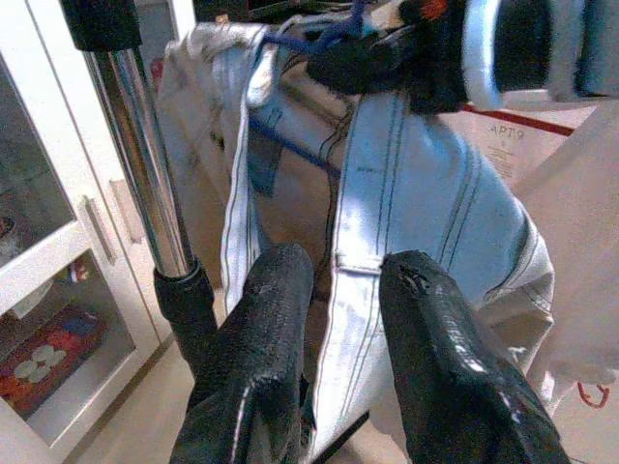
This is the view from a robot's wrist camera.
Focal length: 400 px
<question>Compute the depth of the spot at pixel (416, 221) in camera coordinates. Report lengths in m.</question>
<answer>0.251</answer>
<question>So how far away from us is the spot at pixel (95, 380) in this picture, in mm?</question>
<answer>838</answer>
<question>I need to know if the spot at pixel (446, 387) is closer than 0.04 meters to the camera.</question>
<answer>nope</answer>
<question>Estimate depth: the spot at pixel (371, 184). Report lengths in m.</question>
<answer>0.242</answer>
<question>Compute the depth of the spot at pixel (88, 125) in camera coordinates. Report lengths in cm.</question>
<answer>65.1</answer>
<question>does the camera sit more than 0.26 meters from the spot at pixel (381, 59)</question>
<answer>nope</answer>
